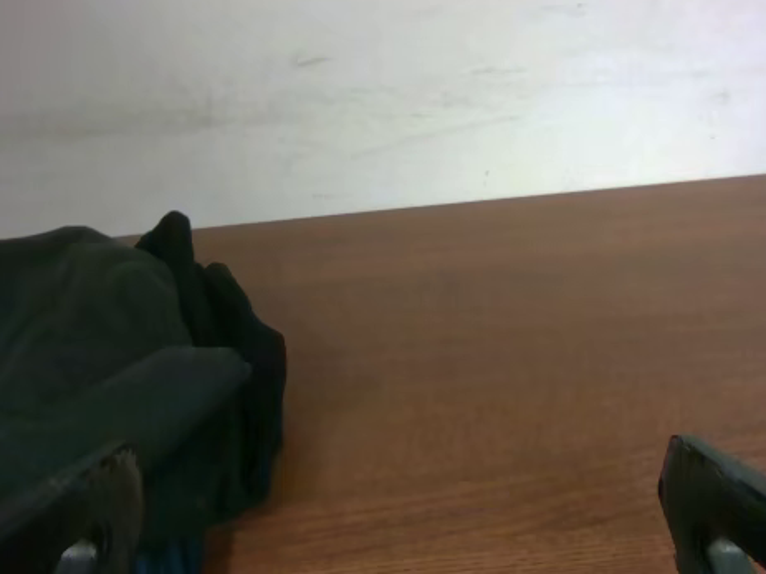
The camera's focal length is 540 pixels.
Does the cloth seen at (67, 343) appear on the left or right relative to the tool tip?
Left.
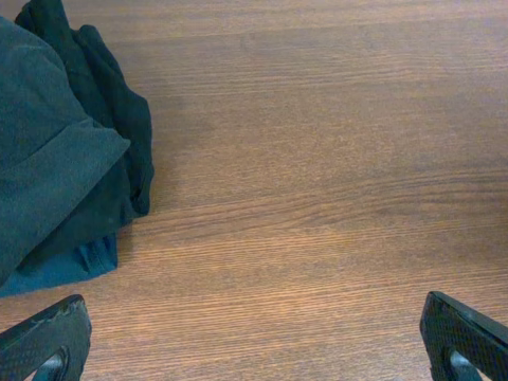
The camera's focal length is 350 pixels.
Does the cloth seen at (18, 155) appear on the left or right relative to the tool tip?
Left.
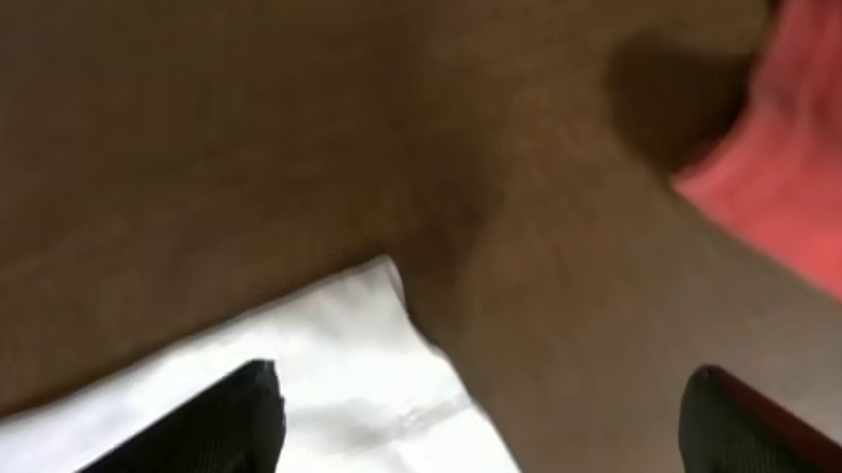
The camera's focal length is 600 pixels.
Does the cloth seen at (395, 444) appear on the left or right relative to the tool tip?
Left.
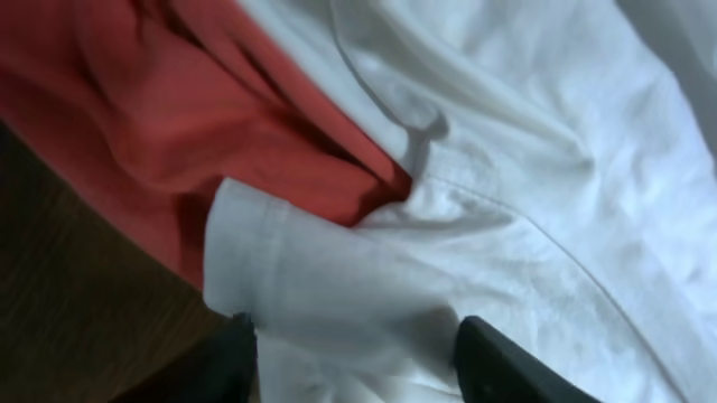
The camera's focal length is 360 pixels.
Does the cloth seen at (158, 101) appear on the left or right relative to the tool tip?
Left.
